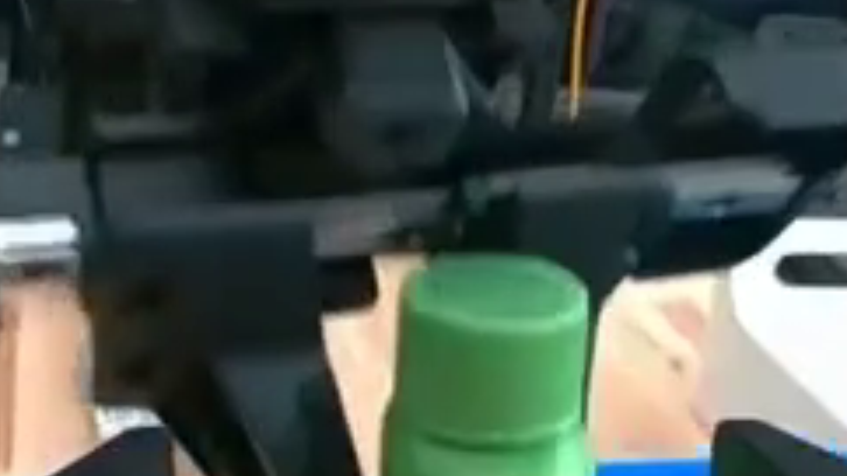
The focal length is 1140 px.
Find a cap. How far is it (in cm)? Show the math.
Position in the image: (491, 341)
Opposite edges: (397, 350), (589, 350)
Size in pixels = 589 - 397 = 192 px
Real size: about 2.3 cm
Distance = focal length * real size / size in pixels = 1140 * 2.3 / 192 = 13.7 cm
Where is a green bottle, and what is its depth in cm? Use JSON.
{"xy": [484, 446], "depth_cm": 13.4}
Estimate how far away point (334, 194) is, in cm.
17.6
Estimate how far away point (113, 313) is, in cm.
16.1
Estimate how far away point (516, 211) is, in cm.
17.1
